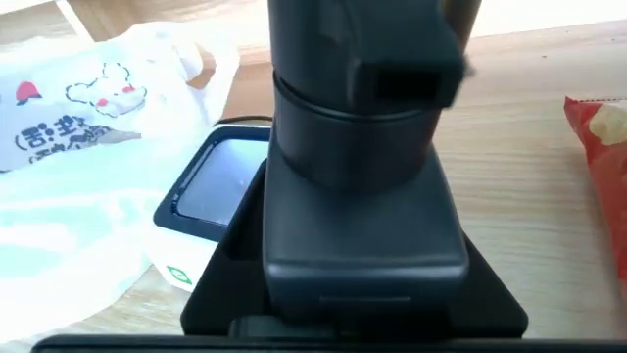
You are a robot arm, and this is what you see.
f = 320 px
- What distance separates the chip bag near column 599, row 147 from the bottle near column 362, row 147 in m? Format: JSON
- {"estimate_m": 0.218}
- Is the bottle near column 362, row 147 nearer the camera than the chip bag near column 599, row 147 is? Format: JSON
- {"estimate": true}
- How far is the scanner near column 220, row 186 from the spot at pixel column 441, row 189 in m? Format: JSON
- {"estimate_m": 0.163}
